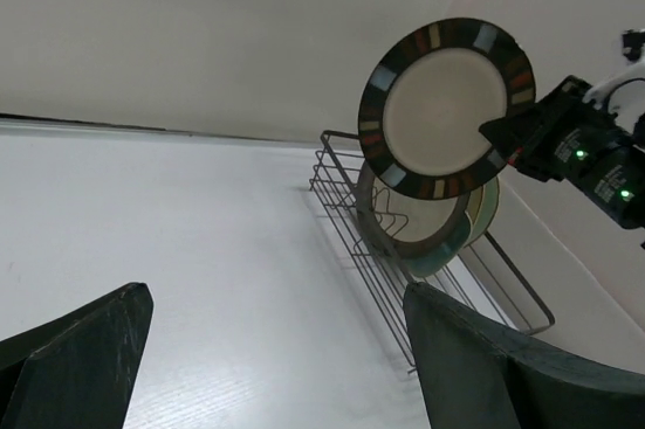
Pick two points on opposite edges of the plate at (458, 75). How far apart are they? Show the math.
True size: about 21.5 cm
Edges: (404, 195), (482, 21)
Apparent size = sqrt((482 - 404)^2 + (195 - 21)^2) = 191 px
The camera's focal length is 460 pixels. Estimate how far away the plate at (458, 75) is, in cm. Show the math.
Distance = focal length * true size / apparent size = 460 * 21.5 / 191 = 51.8 cm
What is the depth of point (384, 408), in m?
0.568
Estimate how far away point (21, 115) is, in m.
0.636
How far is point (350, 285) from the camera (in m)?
0.693
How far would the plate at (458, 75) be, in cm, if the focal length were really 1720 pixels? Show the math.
Distance = focal length * true size / apparent size = 1720 * 21.5 / 191 = 193.6 cm
